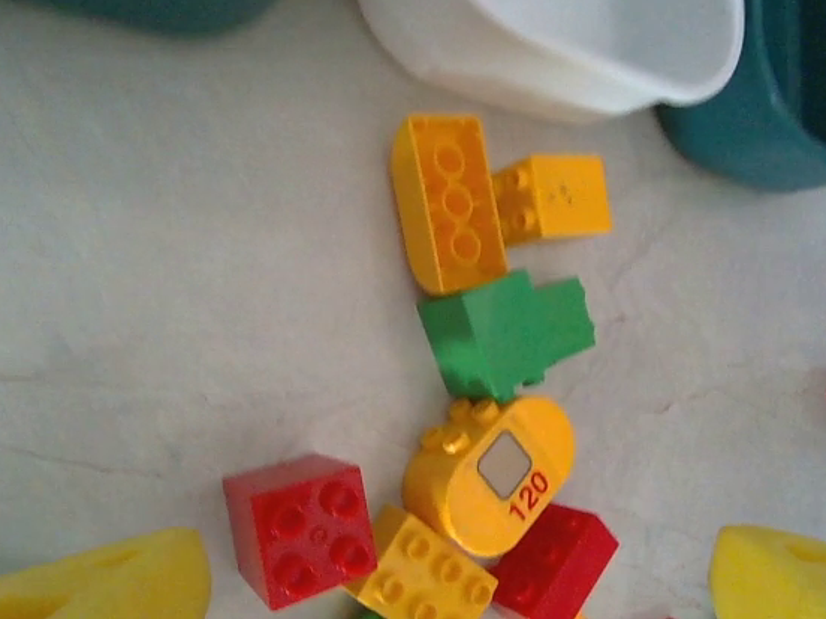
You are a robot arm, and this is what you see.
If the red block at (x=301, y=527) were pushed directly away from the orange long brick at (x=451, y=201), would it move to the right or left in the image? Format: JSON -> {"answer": "left"}
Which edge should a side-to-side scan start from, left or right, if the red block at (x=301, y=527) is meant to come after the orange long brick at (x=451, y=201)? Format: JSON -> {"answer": "right"}
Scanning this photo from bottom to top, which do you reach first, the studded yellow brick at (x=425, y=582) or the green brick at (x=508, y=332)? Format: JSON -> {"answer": "the studded yellow brick"}
